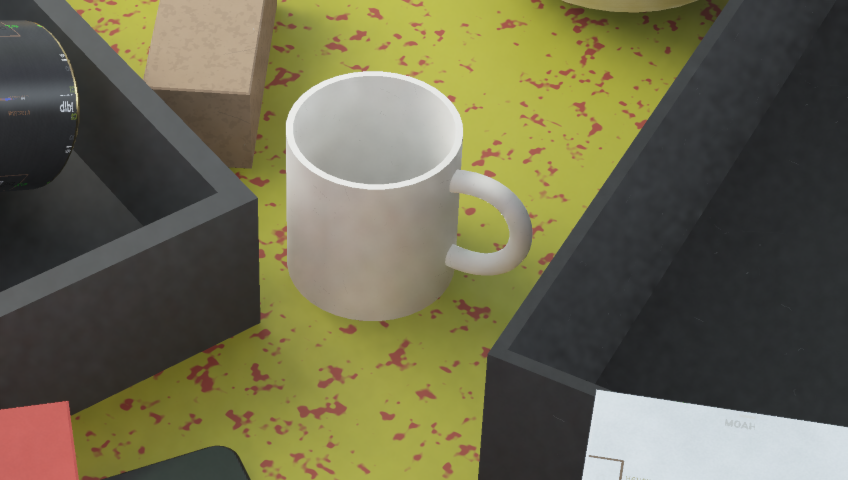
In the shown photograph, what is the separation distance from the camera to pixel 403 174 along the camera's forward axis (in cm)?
106.3

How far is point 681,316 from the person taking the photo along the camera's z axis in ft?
3.391

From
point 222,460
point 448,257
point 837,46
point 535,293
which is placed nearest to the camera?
point 535,293

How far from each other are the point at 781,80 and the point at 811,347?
0.562ft

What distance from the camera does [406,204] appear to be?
3.229ft

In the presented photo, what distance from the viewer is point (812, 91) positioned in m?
1.145

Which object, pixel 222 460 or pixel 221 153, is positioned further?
pixel 221 153

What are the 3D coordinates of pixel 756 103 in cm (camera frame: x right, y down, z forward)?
(15.6, -6.4, 110.6)

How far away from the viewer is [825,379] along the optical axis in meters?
1.010

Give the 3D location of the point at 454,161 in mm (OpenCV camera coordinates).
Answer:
(13, -33, 992)

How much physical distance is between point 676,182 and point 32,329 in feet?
0.922

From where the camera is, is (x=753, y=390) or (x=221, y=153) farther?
(x=221, y=153)

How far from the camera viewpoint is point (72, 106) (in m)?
1.005

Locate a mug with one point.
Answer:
(384,225)

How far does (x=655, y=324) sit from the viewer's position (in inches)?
40.53

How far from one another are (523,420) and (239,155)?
10.82 inches

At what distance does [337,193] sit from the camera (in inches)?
38.58

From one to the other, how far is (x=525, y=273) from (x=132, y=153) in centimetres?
18.3
